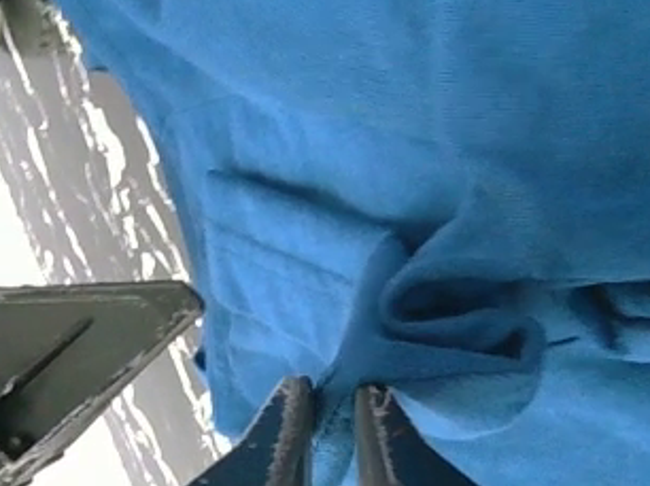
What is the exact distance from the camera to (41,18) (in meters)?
0.412

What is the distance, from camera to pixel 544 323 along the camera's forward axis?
0.574 ft

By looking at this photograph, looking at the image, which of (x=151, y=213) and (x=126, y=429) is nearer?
(x=151, y=213)

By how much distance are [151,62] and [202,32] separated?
0.186 feet

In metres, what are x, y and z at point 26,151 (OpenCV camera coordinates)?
(-0.185, -0.056, 0.524)

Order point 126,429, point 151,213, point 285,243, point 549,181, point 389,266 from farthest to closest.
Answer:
point 126,429 → point 151,213 → point 285,243 → point 389,266 → point 549,181

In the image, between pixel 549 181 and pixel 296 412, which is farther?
pixel 549 181

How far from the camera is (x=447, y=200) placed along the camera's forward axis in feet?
0.623

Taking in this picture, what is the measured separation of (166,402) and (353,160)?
30.7 cm

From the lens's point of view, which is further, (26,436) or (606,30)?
(26,436)

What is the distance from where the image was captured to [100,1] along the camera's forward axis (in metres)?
0.278

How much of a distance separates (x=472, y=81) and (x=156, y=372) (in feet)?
1.171

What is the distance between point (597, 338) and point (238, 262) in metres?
0.143

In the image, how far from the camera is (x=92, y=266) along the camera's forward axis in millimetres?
500

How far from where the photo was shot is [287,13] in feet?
0.660

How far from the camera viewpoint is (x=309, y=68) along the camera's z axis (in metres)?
0.203

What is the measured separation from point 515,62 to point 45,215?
1.463 feet

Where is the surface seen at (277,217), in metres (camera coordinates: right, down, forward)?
(-0.014, -0.007, 0.253)

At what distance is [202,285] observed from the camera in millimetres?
341

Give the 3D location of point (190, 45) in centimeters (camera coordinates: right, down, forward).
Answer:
(-3.8, -5.5, 23.7)

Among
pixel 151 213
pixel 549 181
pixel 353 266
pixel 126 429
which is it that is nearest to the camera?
pixel 549 181

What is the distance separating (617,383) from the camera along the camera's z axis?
7.07 inches

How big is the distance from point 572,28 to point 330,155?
0.300 ft
